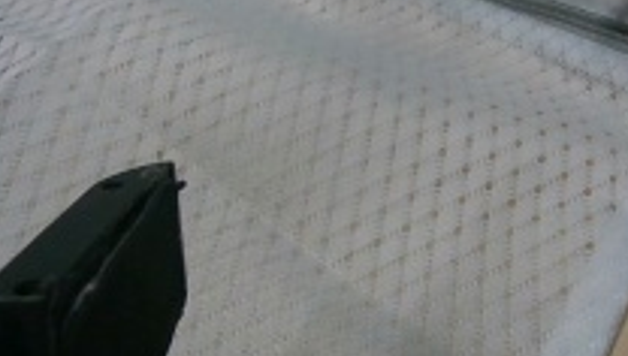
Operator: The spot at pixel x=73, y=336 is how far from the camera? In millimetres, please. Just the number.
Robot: 68
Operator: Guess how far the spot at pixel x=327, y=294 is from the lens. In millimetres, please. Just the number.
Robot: 151
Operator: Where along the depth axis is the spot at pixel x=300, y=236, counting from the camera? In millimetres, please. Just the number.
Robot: 159
